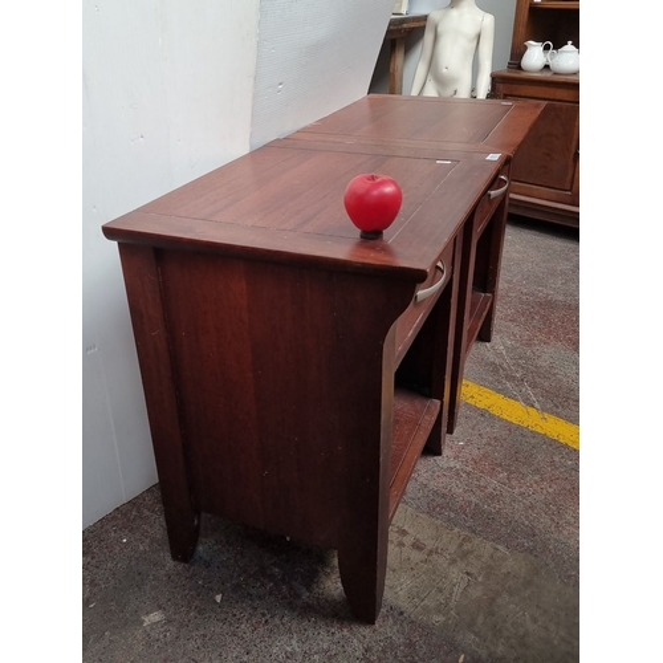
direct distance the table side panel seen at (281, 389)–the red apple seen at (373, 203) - 1.0 feet
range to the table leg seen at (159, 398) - 4.9 feet
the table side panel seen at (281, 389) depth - 4.6 feet
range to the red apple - 4.1 feet
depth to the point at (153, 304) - 4.6 feet
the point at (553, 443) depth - 6.5 feet
